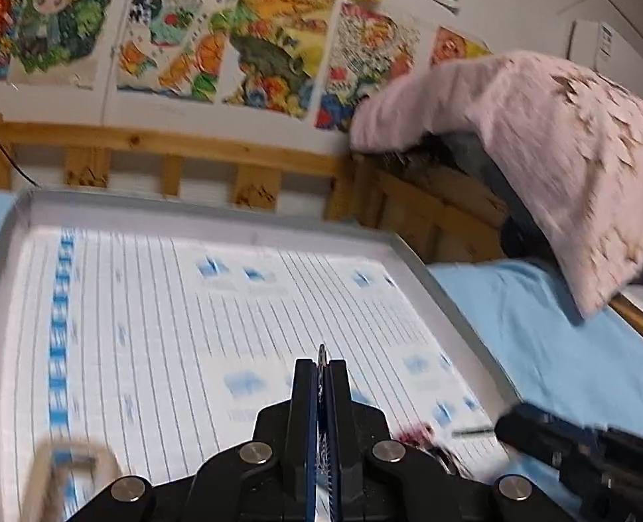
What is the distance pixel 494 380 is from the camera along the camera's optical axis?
312 mm

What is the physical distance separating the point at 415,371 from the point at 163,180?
34.08 inches

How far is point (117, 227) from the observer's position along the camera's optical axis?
286 millimetres

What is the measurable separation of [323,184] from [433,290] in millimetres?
805

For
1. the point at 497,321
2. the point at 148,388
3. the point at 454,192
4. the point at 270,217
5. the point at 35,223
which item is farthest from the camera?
the point at 454,192

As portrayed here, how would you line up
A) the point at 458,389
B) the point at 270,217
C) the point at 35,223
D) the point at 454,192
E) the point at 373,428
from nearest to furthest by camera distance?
the point at 373,428, the point at 35,223, the point at 458,389, the point at 270,217, the point at 454,192

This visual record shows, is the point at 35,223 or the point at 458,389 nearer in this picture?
the point at 35,223

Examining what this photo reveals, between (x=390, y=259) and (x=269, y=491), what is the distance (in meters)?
0.364

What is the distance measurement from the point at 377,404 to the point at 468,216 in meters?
0.592

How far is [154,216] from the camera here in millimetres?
299

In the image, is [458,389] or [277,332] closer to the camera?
[277,332]

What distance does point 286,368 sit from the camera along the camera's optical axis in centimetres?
26.1

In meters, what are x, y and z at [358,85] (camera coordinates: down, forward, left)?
(-0.496, 1.083, -0.106)

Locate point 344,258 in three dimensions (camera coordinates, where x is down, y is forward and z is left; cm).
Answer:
(-0.3, 40.9, -2.2)

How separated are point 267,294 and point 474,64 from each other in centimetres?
60.0

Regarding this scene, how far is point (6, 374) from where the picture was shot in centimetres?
16.3

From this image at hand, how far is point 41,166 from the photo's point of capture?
846 mm

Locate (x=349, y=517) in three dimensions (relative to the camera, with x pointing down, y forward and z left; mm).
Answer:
(48, 65, -5)

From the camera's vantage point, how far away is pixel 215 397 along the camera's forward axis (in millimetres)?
218

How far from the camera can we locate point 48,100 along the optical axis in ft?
2.669

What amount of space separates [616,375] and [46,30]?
1277 mm

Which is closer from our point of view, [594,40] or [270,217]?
[270,217]

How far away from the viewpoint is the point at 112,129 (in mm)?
891
